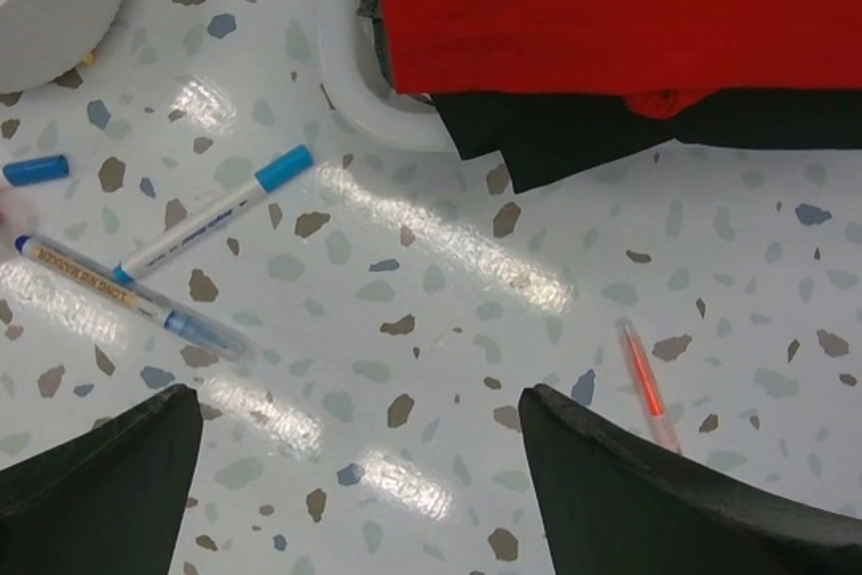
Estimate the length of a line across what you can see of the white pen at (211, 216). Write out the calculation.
True span ≈ 12.3 cm
Edges: (115, 279), (309, 153)
Span in the image = √((309 - 115)² + (279 - 153)²) = 231 px
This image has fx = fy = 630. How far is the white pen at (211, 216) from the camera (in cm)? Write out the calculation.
Depth = focal length · true span / span in the image = 630 · 12.3 / 231 = 33.5 cm
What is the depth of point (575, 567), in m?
0.112
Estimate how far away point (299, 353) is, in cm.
34.8
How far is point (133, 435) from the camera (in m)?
0.108
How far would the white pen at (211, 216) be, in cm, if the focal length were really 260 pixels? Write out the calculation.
Depth = focal length · true span / span in the image = 260 · 12.3 / 231 = 13.8 cm
